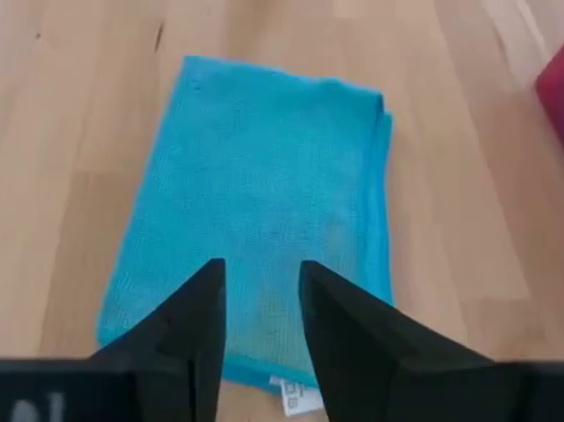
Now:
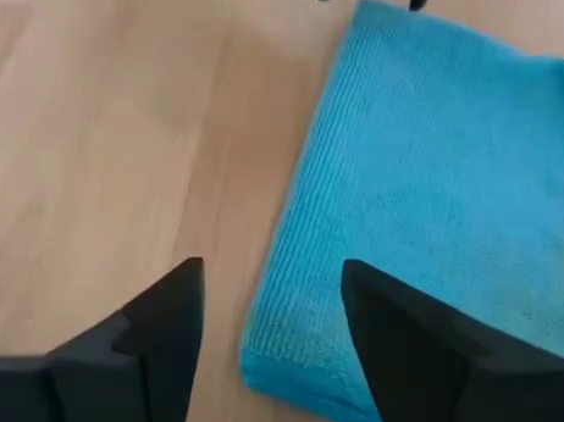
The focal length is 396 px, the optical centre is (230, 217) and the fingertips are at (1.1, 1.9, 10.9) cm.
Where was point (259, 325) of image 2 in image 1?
[108, 309]
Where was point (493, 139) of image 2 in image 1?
[282, 148]
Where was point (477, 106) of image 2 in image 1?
[270, 125]
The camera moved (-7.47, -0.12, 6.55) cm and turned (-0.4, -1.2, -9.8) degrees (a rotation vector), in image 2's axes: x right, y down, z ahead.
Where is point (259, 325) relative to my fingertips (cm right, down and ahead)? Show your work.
Match in image 1: (108, 309)
Lens distortion: small
Corrected for the turn = (108, 309) rotated by (0.4, 1.2, 9.8) degrees = (104, 284)
Parallax in x = 104 − 259 = -155 px
Pixels from centre = 104 − 230 = -126 px
Depth = (focal length × move right − pixels from centre × move ahead) ÷ parallax = (396 × (-7.47) − (-126) × 6.55) ÷ (-155) = (-2958.12 − (-825.3)) ÷ (-155) = -2132.82 ÷ (-155) = 13.8 cm
Right of the camera = (x − centre x) × depth ÷ focal length = (259 − 230) × 13.8 ÷ 396 = 1.0 cm
Down from the camera = (y − centre y) × depth ÷ focal length = (325 − 217) × 13.8 ÷ 396 = 3.8 cm
From the fingertips = (right, down, depth) − fingertips = (1.0, 3.8, 13.8) − (1.1, 1.9, 10.9) = (-0.1, 1.9, 2.9) cm
Between the fingers? no
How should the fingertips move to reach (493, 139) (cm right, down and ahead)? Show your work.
Match in image 1: (282, 148)
Lens distortion: small
Corrected for the turn = (282, 148) rotated by (0.4, 1.2, 9.8) degrees = (302, 156)
Parallax in x = 302 − 493 = -191 px
Pixels from centre = 302 − 230 = 72 px
Depth = (focal length × move right − pixels from centre × move ahead) ÷ parallax = (396 × (-7.47) − 72 × 6.55) ÷ (-191) = (-2958.12 − 471.6) ÷ (-191) = -3429.72 ÷ (-191) = 18.0 cm
Right of the camera ≈ 12.1 cm
Down from the camera ≈ -3.6 cm
From the fingertips = (right, down, depth) − fingertips = (12.1, -3.6, 18.0) − (1.1, 1.9, 10.9) = (11.0, -5.5, 7.1) cm
Between the fingers? no
